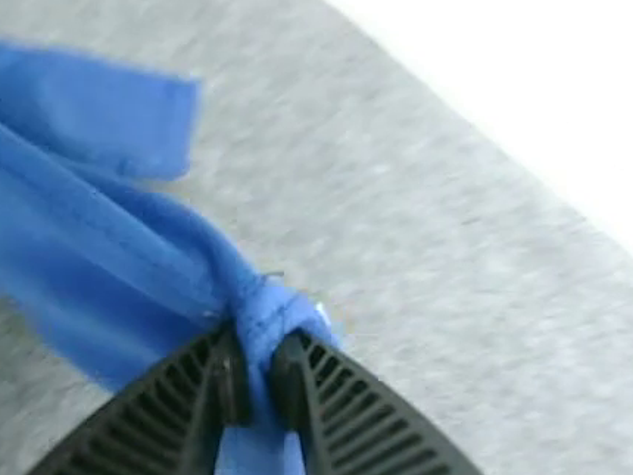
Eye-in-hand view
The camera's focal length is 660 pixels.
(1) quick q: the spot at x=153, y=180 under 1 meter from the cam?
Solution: yes
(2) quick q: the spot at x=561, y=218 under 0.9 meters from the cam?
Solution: yes
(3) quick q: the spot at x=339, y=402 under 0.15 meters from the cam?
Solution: yes
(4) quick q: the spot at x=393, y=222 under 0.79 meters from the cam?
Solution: yes
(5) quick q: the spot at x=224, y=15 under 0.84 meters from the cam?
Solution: yes
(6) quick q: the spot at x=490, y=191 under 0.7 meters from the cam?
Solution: yes
